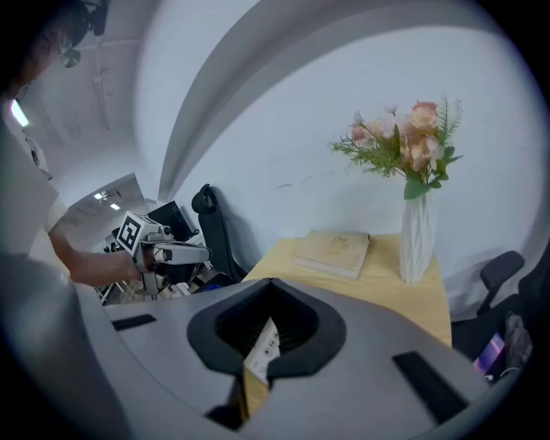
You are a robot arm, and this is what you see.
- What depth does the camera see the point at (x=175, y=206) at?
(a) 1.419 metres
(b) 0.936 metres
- (a)
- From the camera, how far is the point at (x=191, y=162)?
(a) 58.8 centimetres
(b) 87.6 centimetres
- (b)
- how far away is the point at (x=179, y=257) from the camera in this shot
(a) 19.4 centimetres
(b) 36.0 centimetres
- (a)
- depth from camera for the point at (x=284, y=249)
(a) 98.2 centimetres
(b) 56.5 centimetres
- (b)
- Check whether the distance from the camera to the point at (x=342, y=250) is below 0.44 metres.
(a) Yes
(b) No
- (a)
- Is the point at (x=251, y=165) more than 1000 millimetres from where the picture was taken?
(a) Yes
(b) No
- (b)
